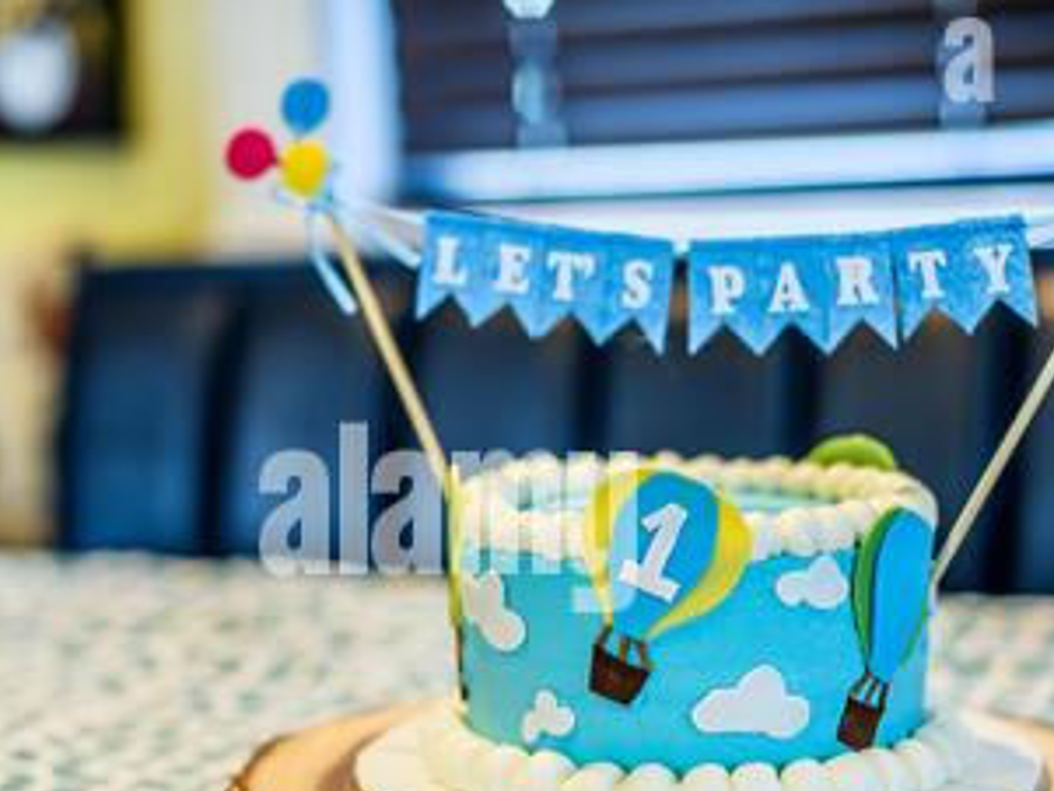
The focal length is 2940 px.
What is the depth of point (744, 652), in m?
0.987
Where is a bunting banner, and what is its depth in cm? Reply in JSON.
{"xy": [726, 278], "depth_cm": 103.5}
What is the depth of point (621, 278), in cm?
105.4
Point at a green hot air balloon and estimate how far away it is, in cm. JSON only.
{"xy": [887, 617], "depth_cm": 101.1}
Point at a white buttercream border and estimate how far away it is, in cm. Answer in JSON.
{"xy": [670, 789], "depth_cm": 98.3}
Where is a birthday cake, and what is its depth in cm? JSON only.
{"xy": [695, 635], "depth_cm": 98.4}
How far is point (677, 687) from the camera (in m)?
0.989
